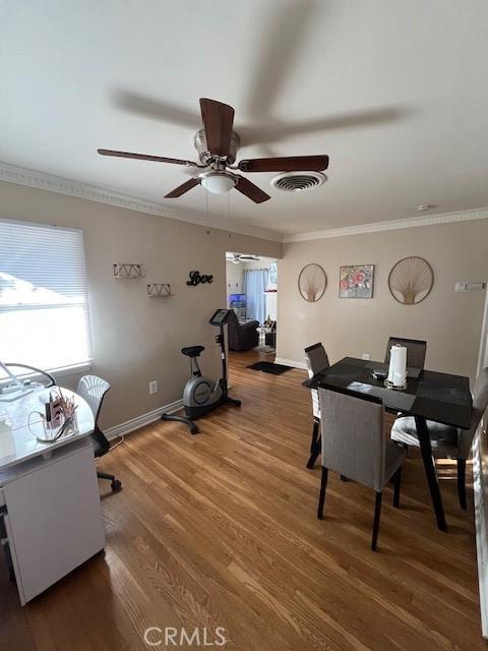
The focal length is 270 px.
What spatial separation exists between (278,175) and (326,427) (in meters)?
1.88

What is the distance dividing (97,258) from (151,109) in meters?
1.60

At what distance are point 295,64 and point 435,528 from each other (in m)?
2.70

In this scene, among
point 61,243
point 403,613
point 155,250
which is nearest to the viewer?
point 403,613

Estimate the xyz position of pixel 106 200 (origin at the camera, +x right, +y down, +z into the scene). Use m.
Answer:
(-1.35, -1.22, 2.64)

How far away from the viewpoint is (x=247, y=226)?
13.8 ft

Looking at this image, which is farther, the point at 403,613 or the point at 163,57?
the point at 403,613

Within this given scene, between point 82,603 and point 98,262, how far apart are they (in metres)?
2.45

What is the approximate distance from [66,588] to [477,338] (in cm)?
463

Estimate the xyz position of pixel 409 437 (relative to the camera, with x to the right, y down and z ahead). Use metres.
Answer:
(1.22, 0.83, 1.99)

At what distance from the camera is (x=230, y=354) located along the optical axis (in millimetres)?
6371

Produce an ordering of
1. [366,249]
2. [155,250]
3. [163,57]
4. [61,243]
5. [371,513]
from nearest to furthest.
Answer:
[163,57]
[371,513]
[61,243]
[155,250]
[366,249]

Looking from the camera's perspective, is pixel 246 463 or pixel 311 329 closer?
pixel 246 463

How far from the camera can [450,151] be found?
1852 millimetres

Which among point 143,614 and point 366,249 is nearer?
point 143,614

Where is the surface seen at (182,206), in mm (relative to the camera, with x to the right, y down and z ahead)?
(-725, -1396, 3166)

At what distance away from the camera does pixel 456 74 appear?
3.87 ft

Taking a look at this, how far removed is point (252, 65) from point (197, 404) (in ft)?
9.64

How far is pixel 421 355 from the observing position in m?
2.76

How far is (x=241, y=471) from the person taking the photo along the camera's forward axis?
7.57 ft

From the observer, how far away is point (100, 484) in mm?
2182

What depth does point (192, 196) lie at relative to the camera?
277cm

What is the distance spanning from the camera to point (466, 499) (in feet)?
6.37
